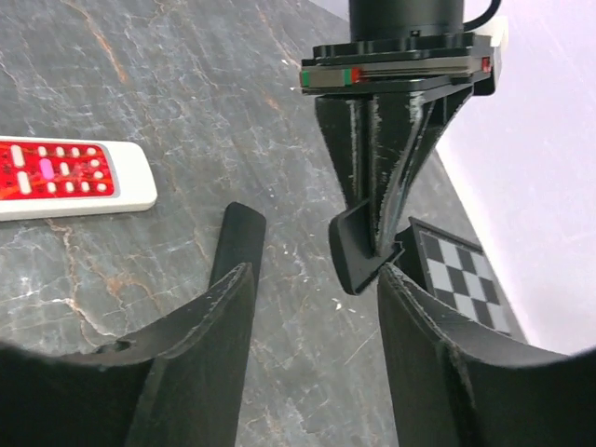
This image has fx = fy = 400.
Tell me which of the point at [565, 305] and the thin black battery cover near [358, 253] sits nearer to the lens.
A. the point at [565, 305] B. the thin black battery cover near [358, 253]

B.

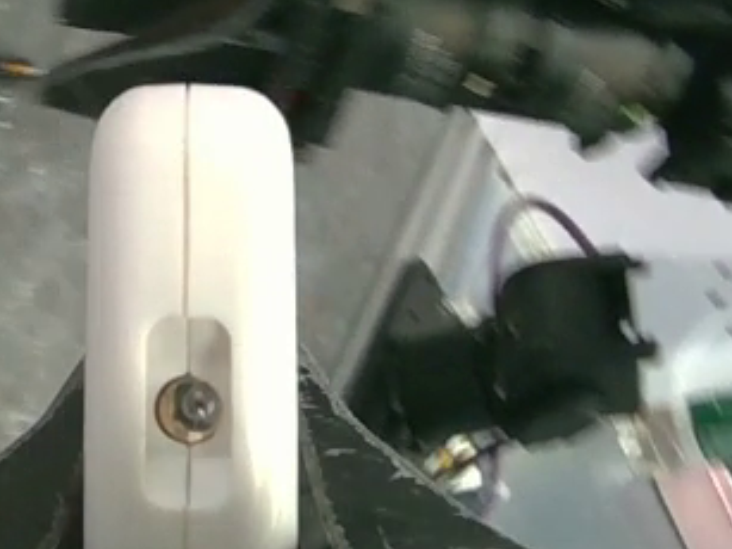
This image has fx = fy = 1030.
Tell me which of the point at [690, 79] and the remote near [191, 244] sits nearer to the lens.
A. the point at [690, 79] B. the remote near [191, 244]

B.

